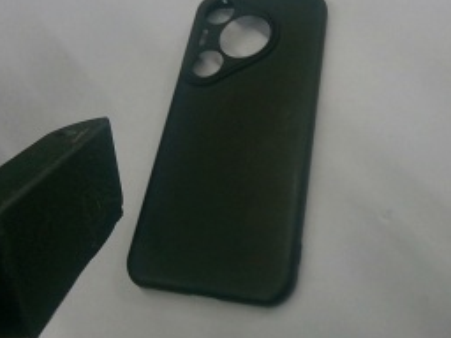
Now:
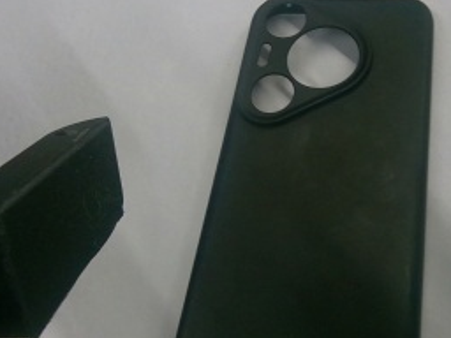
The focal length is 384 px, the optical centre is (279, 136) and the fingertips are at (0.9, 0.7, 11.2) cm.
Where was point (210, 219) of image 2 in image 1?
[159, 156]
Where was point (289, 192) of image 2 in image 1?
[217, 130]
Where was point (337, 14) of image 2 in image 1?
[256, 5]
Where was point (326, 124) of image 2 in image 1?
[245, 81]
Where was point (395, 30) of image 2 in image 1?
[297, 14]
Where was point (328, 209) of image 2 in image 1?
[243, 139]
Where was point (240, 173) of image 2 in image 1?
[183, 119]
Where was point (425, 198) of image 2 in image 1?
[314, 127]
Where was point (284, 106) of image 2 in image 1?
[216, 71]
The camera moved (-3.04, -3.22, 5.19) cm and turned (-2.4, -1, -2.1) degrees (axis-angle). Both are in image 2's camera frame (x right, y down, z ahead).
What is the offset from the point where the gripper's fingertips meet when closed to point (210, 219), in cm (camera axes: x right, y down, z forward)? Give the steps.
In image 1: (159, 156)
Lens distortion: small
Without the rotation = (159, 156) rotated by (2.4, 1, 2.1) degrees = (166, 136)
Parallax in y = 136 - 219 = -83 px
Pixels from centre = 136 - 136 = 0 px
Depth = (focal length · move down - pixels from centre · move ahead) / parallax = (384 · (-3.22) - 0 · 5.19) / (-83) = (-1236.48 - 0) / (-83) = -1236.48 / (-83) = 14.9 cm
Right of the camera = (x - centre x) · depth / focal length = (210 - 279) · 14.9 / 384 = -2.7 cm
Down from the camera = (y - centre y) · depth / focal length = (219 - 136) · 14.9 / 384 = 3.2 cm
Offset = (right, down, depth) - fingertips = (-2.7, 3.2, 14.9) - (0.9, 0.7, 11.2) = (-3.6, 2.5, 3.7) cm
Is that point where the fingertips would close? no
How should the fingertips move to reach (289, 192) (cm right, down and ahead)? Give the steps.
In image 1: (217, 130)
Lens distortion: small
Without the rotation = (217, 130) rotated by (2.4, 1, 2.1) degrees = (224, 112)
Parallax in y = 112 - 192 = -80 px
Pixels from centre = 112 - 136 = -24 px
Depth = (focal length · move down - pixels from centre · move ahead) / parallax = (384 · (-3.22) - (-24) · 5.19) / (-80) = (-1236.48 - (-124.56)) / (-80) = -1111.92 / (-80) = 13.9 cm
Right of the camera = (x - centre x) · depth / focal length = (289 - 279) · 13.9 / 384 = 0.4 cm
Down from the camera = (y - centre y) · depth / focal length = (192 - 136) · 13.9 / 384 = 2.0 cm
Offset = (right, down, depth) - fingertips = (0.4, 2.0, 13.9) - (0.9, 0.7, 11.2) = (-0.5, 1.3, 2.7) cm
Is that point where the fingertips would close? no
